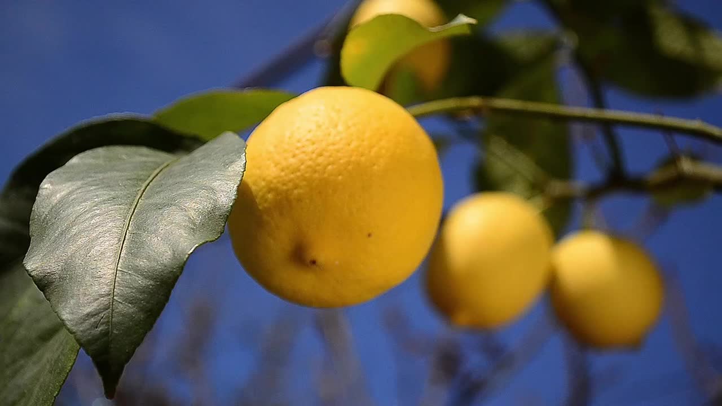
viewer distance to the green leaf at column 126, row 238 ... 23.5 cm
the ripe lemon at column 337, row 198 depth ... 27.1 cm
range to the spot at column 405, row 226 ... 27.9 cm
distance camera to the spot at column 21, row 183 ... 31.0 cm
